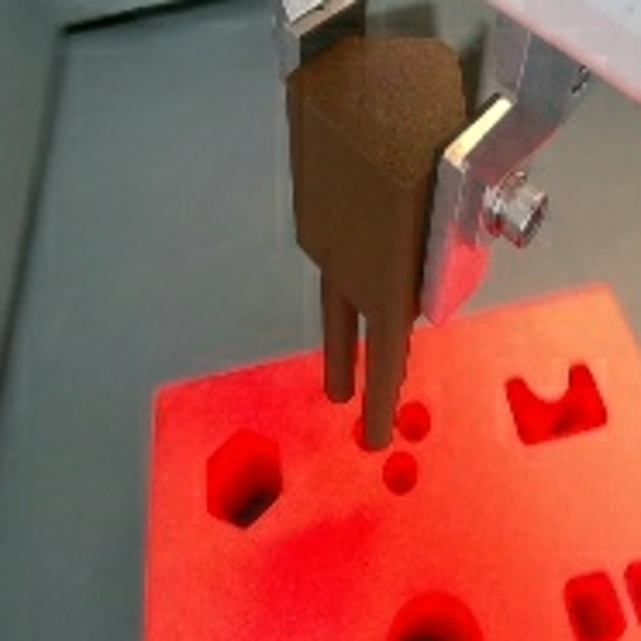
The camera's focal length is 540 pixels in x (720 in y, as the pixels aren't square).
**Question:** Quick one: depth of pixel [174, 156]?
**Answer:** 42.5 cm

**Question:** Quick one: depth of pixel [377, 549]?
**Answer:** 21.5 cm

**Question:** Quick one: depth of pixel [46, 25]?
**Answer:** 50.3 cm

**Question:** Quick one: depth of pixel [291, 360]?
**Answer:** 26.3 cm

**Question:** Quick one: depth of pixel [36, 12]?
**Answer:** 50.0 cm

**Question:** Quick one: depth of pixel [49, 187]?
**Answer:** 41.9 cm

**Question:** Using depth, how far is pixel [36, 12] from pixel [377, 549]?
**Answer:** 48.6 cm

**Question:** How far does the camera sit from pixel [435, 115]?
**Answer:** 11.9 cm

